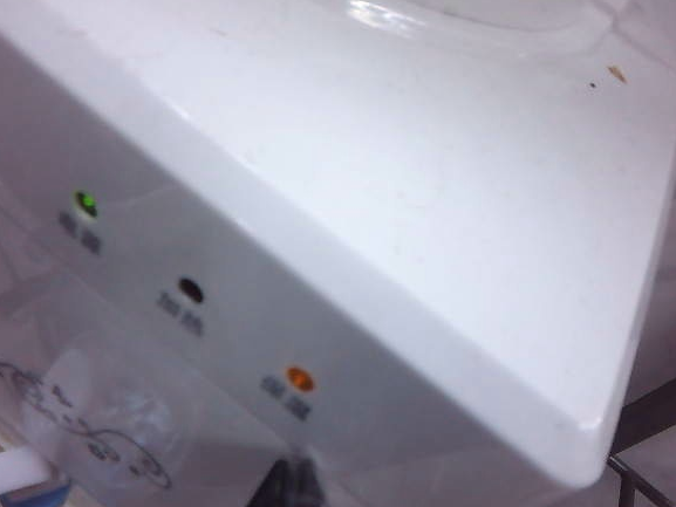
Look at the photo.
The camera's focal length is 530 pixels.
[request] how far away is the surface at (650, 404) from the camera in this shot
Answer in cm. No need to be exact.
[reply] 37
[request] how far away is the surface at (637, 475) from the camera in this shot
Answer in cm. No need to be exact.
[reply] 42
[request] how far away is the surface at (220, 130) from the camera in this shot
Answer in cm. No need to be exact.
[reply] 8
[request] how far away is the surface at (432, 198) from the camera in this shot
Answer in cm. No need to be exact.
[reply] 9
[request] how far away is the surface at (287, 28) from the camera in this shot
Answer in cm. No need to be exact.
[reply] 11
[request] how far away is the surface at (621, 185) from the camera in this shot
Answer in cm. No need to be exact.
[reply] 13
